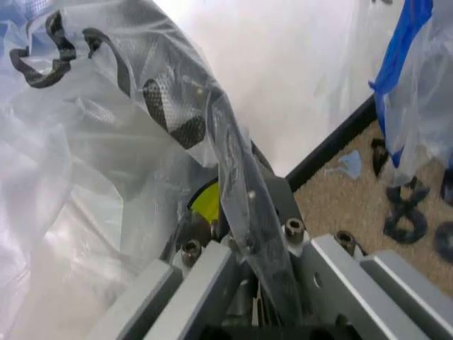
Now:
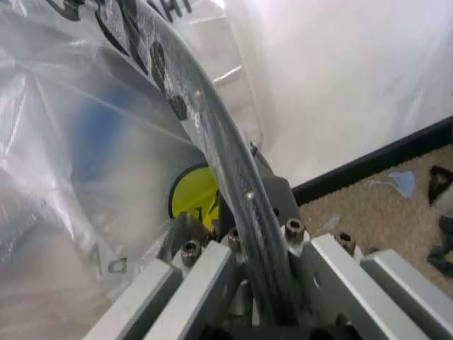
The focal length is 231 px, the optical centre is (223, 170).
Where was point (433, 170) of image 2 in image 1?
[373, 143]
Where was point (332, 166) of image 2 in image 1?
[286, 170]
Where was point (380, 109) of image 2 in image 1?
[315, 107]
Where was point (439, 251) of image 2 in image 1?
[391, 221]
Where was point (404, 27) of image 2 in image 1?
[316, 33]
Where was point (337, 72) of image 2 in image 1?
[268, 91]
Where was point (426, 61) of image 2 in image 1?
[343, 54]
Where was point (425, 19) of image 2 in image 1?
[332, 21]
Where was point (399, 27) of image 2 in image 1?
[312, 34]
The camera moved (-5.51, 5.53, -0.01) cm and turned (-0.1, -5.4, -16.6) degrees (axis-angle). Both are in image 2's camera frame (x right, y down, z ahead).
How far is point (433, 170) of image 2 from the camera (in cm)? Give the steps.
In image 1: (373, 143)
Lens distortion: small, but non-square pixels can throw off triangulation
Depth ≈ 44.8 cm
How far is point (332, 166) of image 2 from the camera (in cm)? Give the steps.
In image 1: (286, 170)
Lens distortion: small
With the camera's turn undone = (286, 170) rotated by (0.1, 5.4, 16.6) degrees = (307, 191)
Parallax in x = 307 - 332 = -25 px
Pixels from centre = 307 - 223 = 84 px
Depth = (focal length · move right - pixels from centre · move ahead) / parallax = (231 · (-5.51) - 84 · (-0.01)) / (-25) = (-1272.81 - (-0.84)) / (-25) = -1271.97 / (-25) = 50.9 cm
